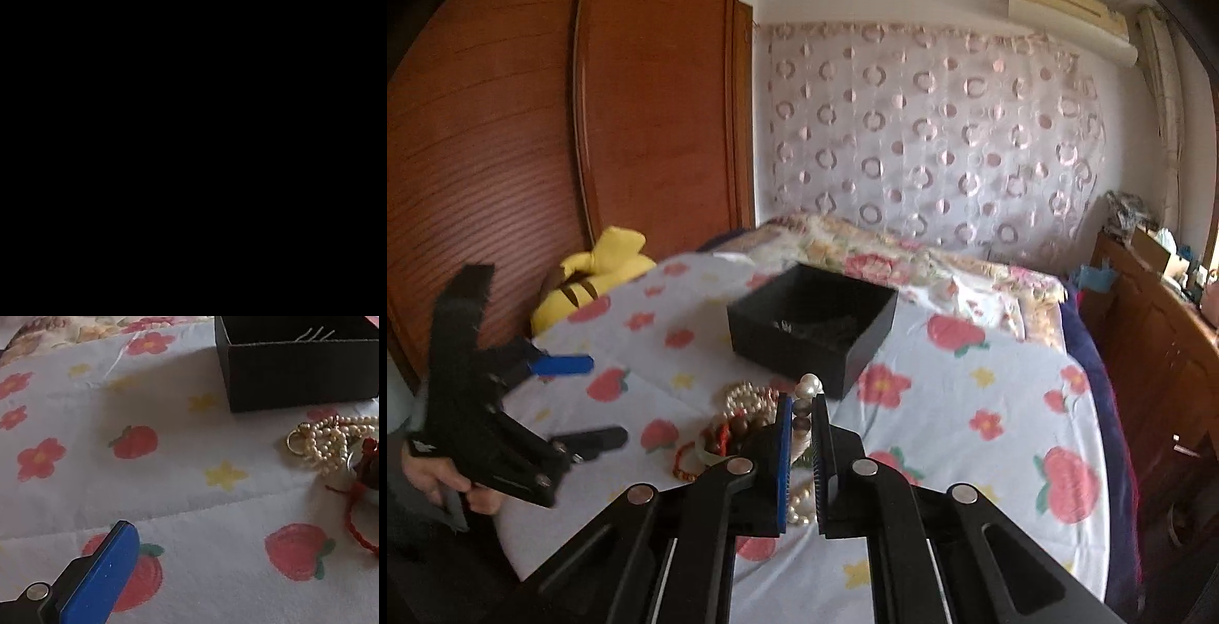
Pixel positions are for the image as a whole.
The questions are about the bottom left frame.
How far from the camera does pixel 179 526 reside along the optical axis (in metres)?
0.182

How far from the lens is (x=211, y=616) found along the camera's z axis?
144mm

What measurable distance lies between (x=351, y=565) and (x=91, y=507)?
153mm

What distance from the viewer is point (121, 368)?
0.316 meters

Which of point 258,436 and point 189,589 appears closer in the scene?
point 189,589

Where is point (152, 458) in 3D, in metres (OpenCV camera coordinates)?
(-0.025, -0.007, 0.222)

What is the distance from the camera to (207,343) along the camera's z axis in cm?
33.4

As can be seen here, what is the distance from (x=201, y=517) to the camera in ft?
0.604

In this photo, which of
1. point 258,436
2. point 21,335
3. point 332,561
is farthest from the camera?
point 21,335

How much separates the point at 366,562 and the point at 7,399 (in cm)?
35.0

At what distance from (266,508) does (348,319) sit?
20.4 centimetres

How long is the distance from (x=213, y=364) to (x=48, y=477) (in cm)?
18.1

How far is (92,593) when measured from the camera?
8.9 cm

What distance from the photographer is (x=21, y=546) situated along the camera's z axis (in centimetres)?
18.3

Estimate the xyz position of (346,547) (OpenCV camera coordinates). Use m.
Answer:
(0.080, 0.043, 0.155)

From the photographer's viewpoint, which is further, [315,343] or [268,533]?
[315,343]

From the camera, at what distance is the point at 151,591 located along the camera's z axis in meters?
0.157
